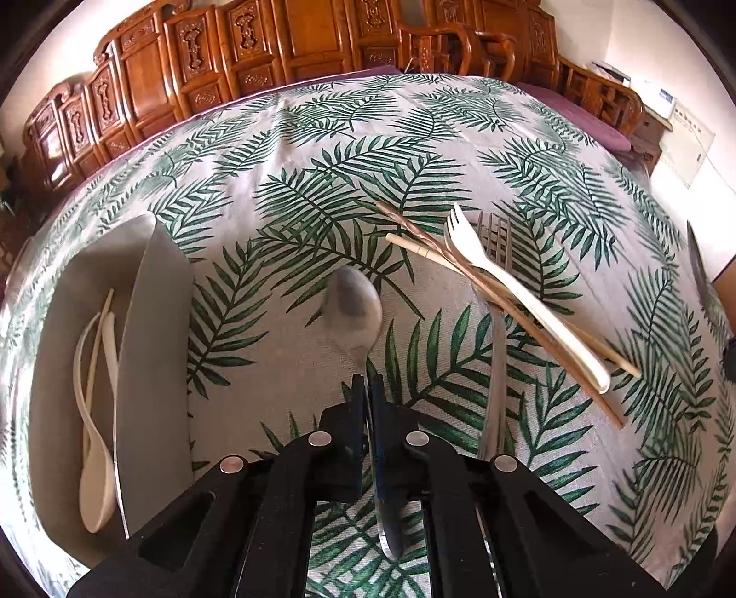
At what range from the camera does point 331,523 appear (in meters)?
0.10

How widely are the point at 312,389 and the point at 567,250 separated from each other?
0.20 meters

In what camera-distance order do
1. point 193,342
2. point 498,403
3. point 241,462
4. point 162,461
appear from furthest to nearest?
point 193,342 > point 498,403 > point 162,461 > point 241,462

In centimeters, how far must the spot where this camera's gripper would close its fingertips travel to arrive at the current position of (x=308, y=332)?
4.2

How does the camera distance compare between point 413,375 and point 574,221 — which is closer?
point 413,375

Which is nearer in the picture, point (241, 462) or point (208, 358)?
point (241, 462)

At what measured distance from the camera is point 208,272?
0.17m

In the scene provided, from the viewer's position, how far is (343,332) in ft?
0.48

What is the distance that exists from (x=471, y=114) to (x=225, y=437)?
0.42 m

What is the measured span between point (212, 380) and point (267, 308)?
0.169 ft

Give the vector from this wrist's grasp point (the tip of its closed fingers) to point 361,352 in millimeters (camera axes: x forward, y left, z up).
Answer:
(8, 3, 16)

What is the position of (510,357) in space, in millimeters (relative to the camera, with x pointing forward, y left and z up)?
(133, -74, -23)

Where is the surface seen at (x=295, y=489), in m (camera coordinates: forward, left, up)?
(0.059, 0.018, -0.044)

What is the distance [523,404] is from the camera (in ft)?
0.39

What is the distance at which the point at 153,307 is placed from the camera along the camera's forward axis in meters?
0.12

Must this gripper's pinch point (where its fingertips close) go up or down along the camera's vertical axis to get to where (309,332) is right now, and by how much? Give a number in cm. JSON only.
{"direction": "up", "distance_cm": 2.4}

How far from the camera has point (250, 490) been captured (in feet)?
0.20

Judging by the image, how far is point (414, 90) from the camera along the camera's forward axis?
13.49 inches

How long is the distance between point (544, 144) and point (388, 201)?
0.25 m

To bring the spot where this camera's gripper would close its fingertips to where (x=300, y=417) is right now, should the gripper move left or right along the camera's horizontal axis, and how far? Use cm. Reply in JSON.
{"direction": "left", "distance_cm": 3.1}

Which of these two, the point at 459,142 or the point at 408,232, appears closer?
the point at 408,232

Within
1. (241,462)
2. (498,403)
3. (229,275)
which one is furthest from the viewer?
(229,275)

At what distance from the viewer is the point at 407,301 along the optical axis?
0.15 metres

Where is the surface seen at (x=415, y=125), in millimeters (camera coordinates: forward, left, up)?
(265, -54, 211)

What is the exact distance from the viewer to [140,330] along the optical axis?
0.331 feet

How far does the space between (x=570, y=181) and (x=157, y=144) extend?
0.64m
